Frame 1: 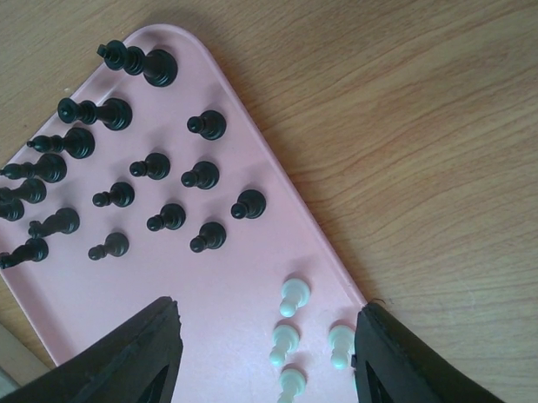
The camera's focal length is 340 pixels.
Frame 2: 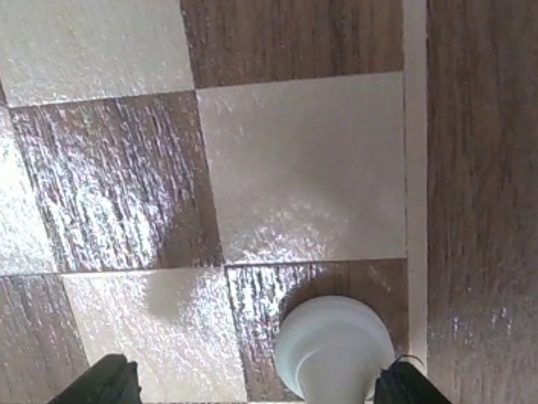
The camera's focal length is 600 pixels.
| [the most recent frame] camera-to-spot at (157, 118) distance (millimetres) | 89 |
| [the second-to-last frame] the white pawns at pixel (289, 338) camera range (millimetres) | 189 |
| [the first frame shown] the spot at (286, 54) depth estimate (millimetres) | 169 |
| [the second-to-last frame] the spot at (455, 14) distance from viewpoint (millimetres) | 145 |
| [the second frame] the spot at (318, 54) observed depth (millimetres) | 83 |
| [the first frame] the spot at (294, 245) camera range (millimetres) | 184 |
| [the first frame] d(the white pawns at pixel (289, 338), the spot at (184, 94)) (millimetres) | 147 |
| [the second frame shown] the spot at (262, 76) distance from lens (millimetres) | 85 |
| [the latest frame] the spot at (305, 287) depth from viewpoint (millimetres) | 101 |
